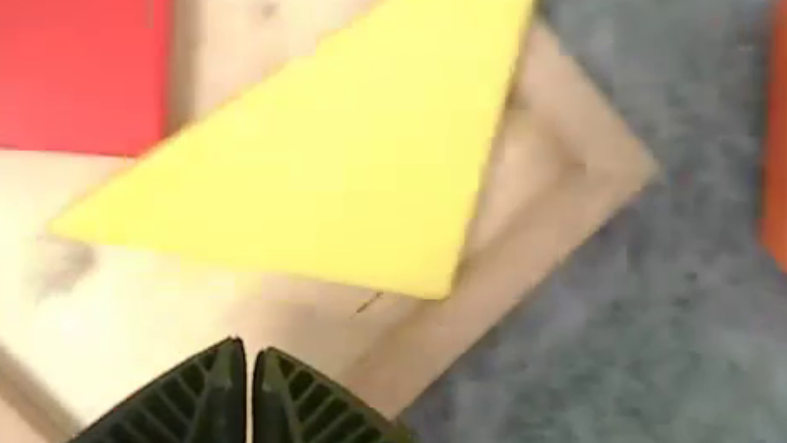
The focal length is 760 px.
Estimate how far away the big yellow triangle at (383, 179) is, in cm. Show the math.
Physical size ≈ 5.1 cm
Opposite edges: (302, 57), (452, 283)
Size in the image = √((452 − 302)² + (283 − 57)²) = 271 px
Depth = focal length × physical size / size in the image = 760 × 5.1 / 271 = 14.3 cm
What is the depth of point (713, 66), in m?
0.150
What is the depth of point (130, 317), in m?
0.143
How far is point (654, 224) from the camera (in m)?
0.151
